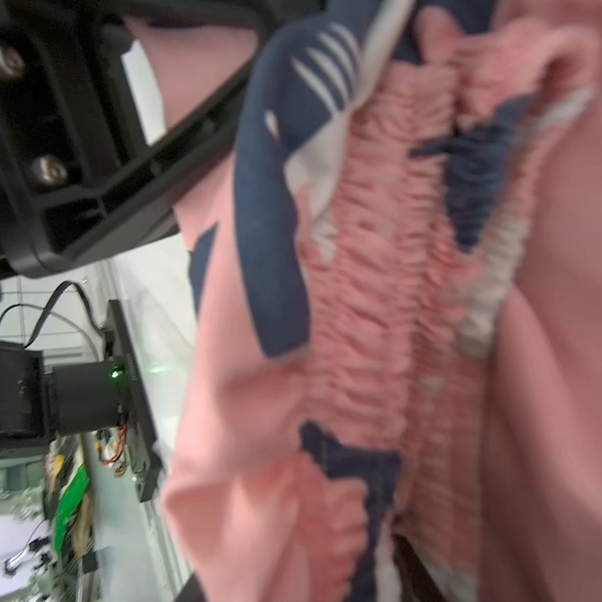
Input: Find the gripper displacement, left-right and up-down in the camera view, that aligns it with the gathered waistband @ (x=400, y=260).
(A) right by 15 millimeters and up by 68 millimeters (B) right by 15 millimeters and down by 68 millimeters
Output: (A)
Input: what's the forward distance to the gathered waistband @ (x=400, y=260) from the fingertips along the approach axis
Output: 7 millimeters
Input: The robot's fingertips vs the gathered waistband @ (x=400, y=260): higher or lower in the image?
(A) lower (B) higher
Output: (A)
